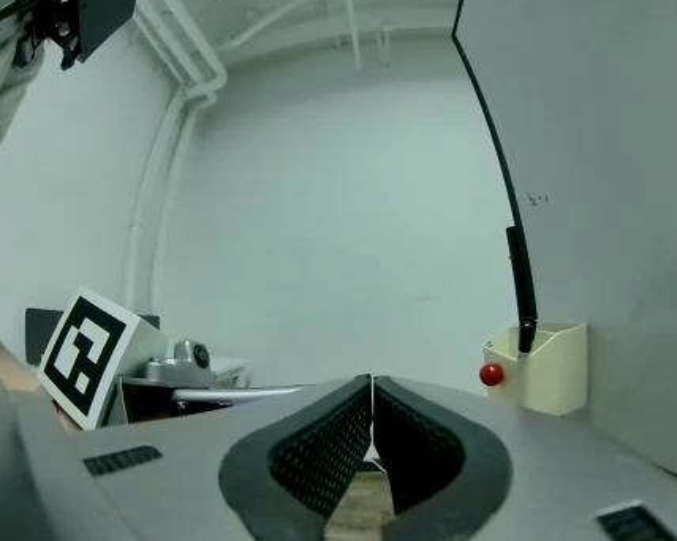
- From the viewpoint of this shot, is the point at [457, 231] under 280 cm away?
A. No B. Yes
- B.
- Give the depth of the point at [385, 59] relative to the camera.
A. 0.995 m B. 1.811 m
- B.
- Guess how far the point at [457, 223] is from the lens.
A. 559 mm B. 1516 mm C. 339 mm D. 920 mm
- B.
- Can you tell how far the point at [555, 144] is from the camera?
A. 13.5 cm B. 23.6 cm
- B.
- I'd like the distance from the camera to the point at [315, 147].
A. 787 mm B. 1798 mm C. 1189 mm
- B.
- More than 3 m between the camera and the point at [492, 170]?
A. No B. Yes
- A.
